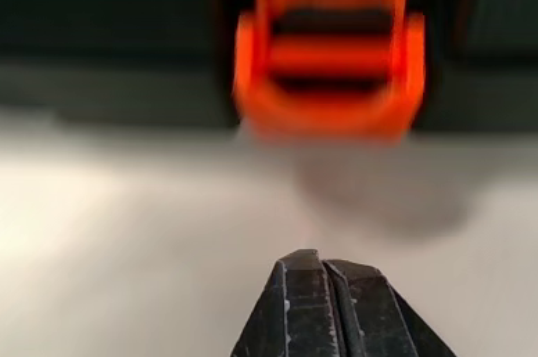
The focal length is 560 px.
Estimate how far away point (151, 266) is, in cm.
11.1
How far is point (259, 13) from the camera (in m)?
0.082
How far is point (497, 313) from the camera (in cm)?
10.6
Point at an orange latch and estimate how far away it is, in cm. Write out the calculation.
Position in the image: (387, 61)
Edges: (236, 56), (423, 56)
Span in pixels = 423 - 236 = 187 px
Actual span: about 2.7 cm
Distance from the camera = focal length * actual span / span in pixels = 560 * 2.7 / 187 = 8.1 cm
